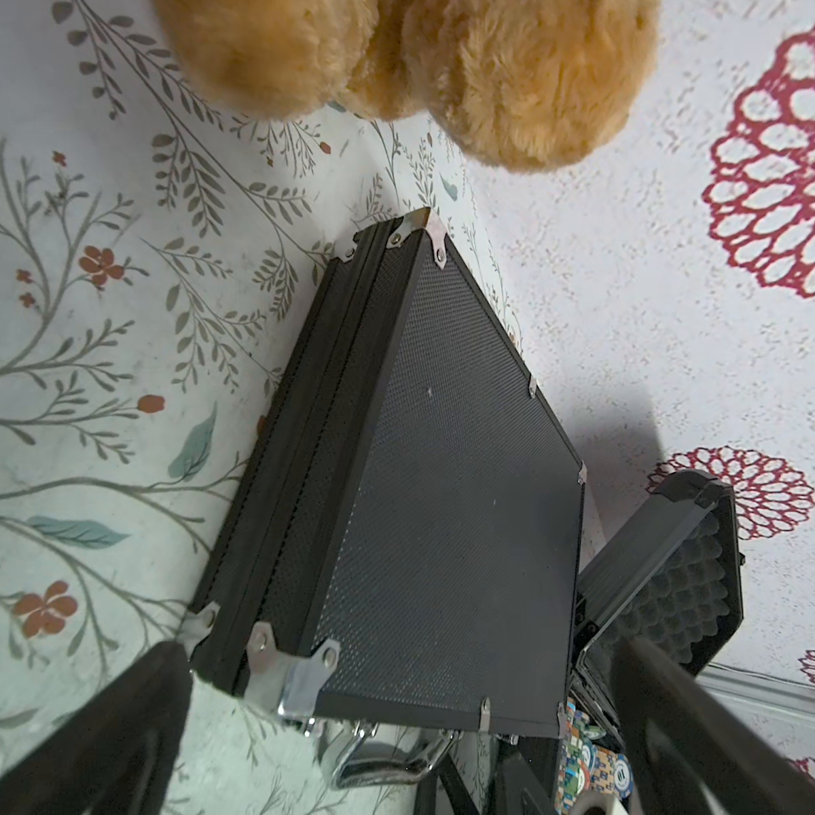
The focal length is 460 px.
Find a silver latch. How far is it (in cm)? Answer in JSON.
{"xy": [288, 677], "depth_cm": 13.1}
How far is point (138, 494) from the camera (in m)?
0.16
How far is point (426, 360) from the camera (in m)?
0.20
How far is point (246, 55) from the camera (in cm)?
13.1
